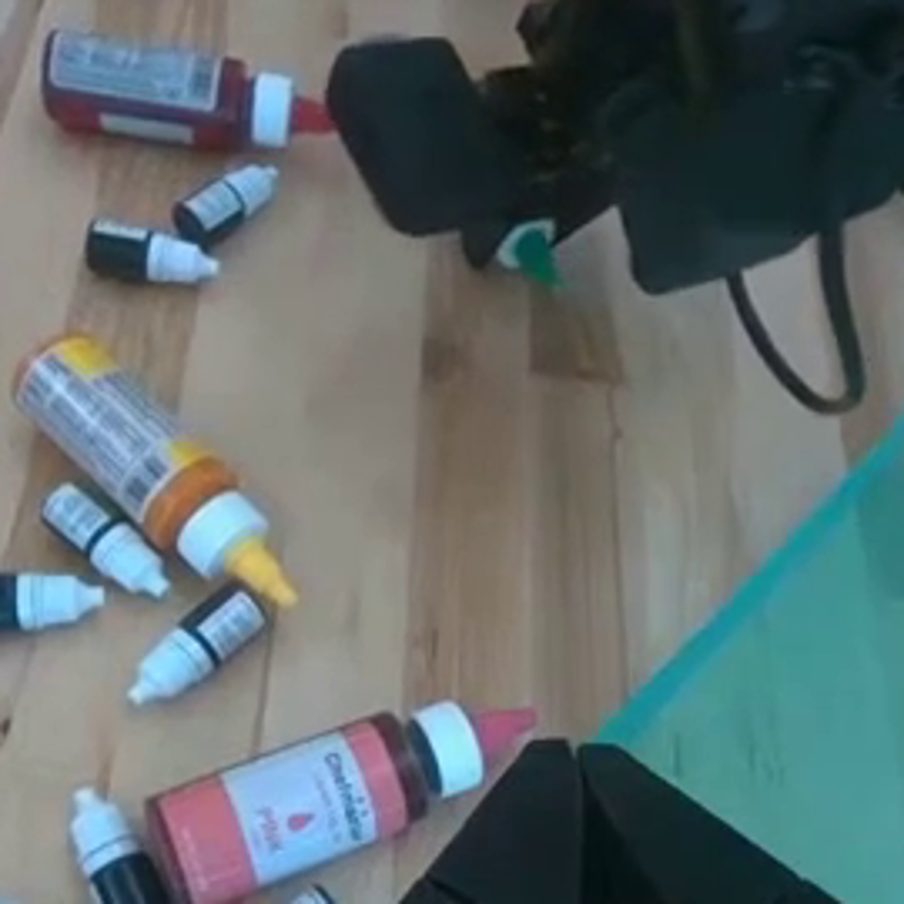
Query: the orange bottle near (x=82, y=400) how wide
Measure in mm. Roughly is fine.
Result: It measures about 31 mm.
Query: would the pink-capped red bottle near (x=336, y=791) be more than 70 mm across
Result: no
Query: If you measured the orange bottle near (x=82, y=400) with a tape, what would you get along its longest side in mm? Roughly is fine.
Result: My estimate is 118 mm.
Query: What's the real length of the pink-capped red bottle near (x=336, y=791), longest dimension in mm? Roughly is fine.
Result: 121 mm, roughly.
